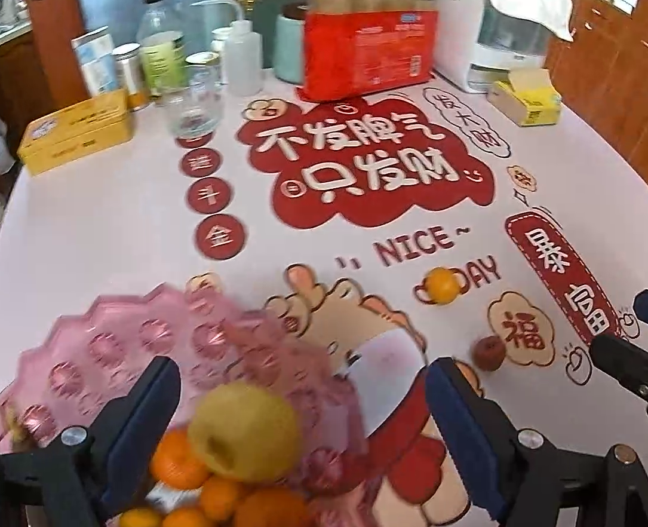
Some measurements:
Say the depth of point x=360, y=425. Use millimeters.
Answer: 206
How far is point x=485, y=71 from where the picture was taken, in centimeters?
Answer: 59.5
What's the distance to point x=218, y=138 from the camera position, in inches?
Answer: 19.0
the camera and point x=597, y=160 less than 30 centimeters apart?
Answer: no
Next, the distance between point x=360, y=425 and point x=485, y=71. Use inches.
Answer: 26.6
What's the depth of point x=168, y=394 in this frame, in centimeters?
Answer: 10.0
